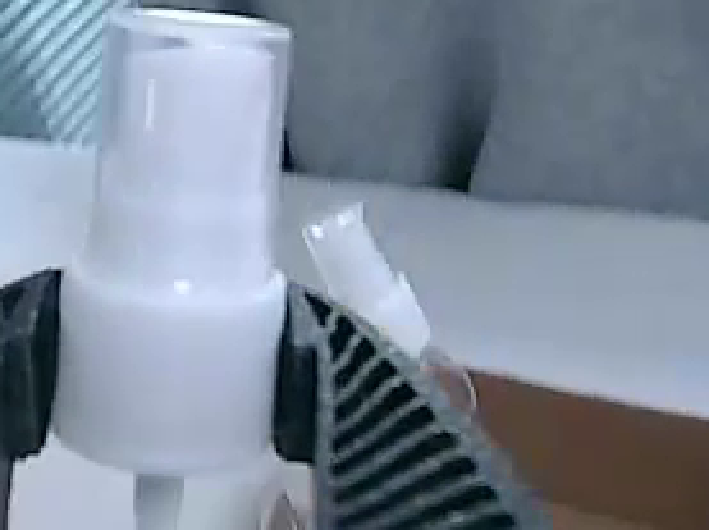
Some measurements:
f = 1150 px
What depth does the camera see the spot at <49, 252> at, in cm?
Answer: Relative to the camera, the spot at <49, 252> sits at a depth of 53.4 cm.
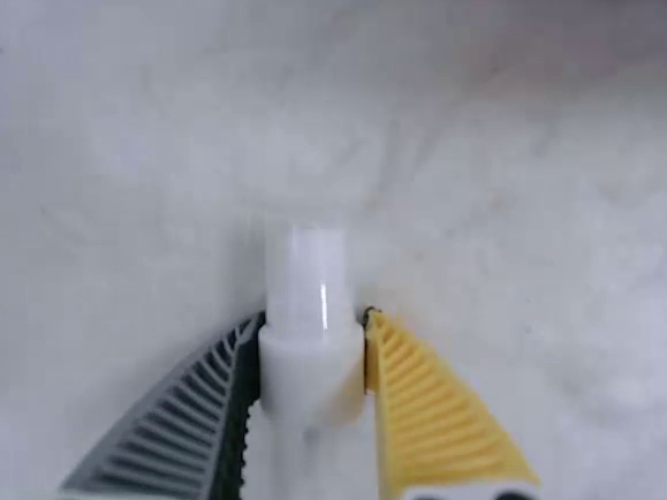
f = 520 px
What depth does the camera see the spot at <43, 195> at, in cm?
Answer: Relative to the camera, the spot at <43, 195> sits at a depth of 11.3 cm.
